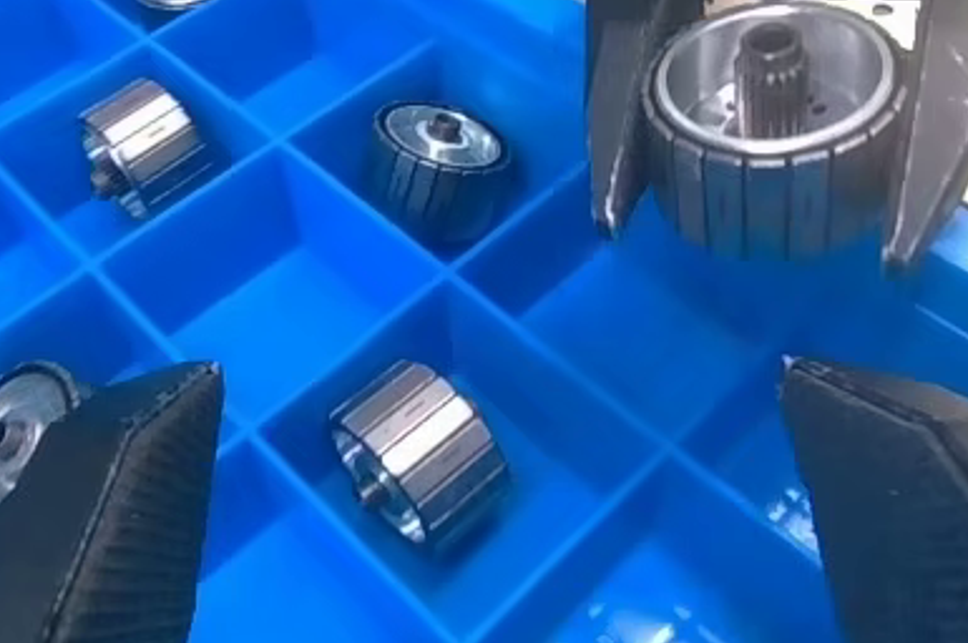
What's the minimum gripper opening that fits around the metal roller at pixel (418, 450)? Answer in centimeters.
My estimate is 2.9 cm.
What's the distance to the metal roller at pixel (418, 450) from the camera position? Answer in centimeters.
Depth: 18.1 cm.
